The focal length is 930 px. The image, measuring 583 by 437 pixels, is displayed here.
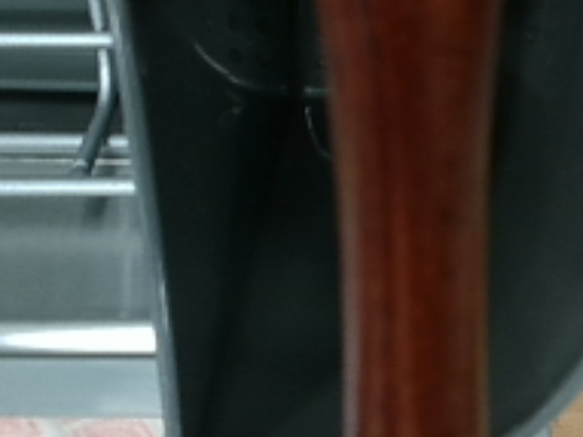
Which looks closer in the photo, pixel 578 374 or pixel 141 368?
pixel 578 374

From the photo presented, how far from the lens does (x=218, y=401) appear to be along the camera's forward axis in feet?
0.46

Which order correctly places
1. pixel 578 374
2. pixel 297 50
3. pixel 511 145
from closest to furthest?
pixel 578 374, pixel 511 145, pixel 297 50

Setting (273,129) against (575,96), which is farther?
(273,129)

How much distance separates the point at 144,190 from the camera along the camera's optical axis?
0.327 ft

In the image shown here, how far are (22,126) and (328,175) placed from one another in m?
0.08

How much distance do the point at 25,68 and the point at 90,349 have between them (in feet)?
0.29

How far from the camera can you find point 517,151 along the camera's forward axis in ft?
0.47

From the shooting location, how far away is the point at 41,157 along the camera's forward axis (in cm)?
20.3

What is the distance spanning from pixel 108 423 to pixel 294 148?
73mm

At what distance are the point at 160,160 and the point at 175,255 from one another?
14 millimetres

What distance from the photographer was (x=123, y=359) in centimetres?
16.4

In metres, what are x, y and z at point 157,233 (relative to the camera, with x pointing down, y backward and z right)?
(0.002, -0.104, -0.015)

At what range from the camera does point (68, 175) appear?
19.0cm

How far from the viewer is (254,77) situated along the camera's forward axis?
0.511ft

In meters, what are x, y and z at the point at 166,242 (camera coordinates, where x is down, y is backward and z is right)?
(0.003, -0.107, -0.014)

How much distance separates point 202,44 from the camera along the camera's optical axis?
118mm

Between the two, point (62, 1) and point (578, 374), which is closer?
point (578, 374)

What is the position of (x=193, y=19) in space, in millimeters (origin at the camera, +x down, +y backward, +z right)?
(-24, -113, -12)

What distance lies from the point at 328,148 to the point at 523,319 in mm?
81

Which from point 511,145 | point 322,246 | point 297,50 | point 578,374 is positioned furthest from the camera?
point 297,50

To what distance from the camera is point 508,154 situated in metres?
0.15

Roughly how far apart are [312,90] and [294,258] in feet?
0.17
